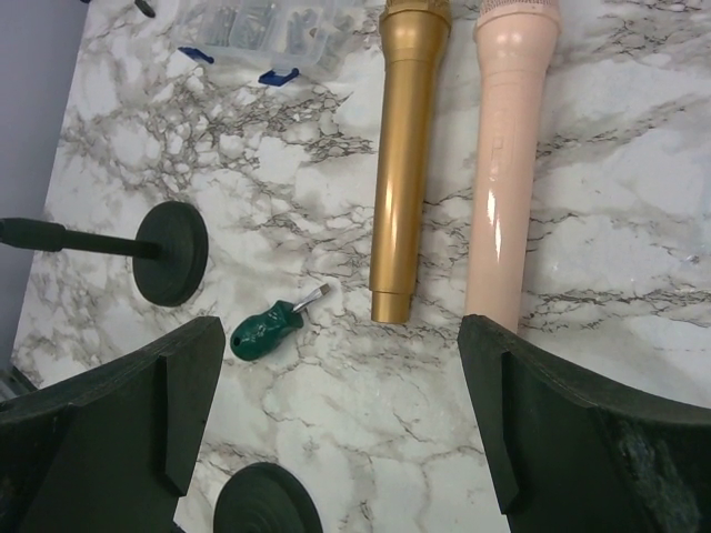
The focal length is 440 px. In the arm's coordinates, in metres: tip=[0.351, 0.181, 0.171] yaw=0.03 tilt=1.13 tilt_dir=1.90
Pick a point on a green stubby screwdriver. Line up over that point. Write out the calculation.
Green stubby screwdriver: at (262, 332)
Where the gripper would land: (480, 333)
Error right in the image ≈ -0.162 m
Error up in the image ≈ 0.004 m
Image right, in the arm's axes = (cos(yaw), sin(yaw)) = (cos(0.03), sin(0.03)) = (1.000, 0.030)
Image up, in the arm's axes = (-sin(yaw), cos(yaw)) = (-0.030, 1.000)
Move = error right × image right + error up × image up = -0.162 × (1.000, 0.030) + 0.004 × (-0.030, 1.000) = (-0.162, -0.001) m
Goal = tip + move = (0.351, 0.181) + (-0.162, -0.001) = (0.189, 0.180) m
Length of the move = √((-0.162)² + (-0.001)²) = 0.162 m
Lined up before the move (within 0.02 m)? 0.162 ≥ 0.02, so no
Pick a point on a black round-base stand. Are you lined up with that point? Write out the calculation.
Black round-base stand: at (262, 499)
Where the gripper would land: (480, 333)
Error right in the image ≈ -0.175 m
Error up in the image ≈ -0.125 m
Image right, in the arm's axes = (cos(yaw), sin(yaw)) = (cos(0.03), sin(0.03)) = (1.000, 0.030)
Image up, in the arm's axes = (-sin(yaw), cos(yaw)) = (-0.030, 1.000)
Move = error right × image right + error up × image up = -0.175 × (1.000, 0.030) + (-0.125) × (-0.030, 1.000) = (-0.171, -0.130) m
Goal = tip + move = (0.351, 0.181) + (-0.171, -0.130) = (0.180, 0.051) m
Length of the move = √((-0.171)² + (-0.130)²) = 0.215 m
Lined up (within 0.02 m)? 0.215 ≥ 0.02, so no
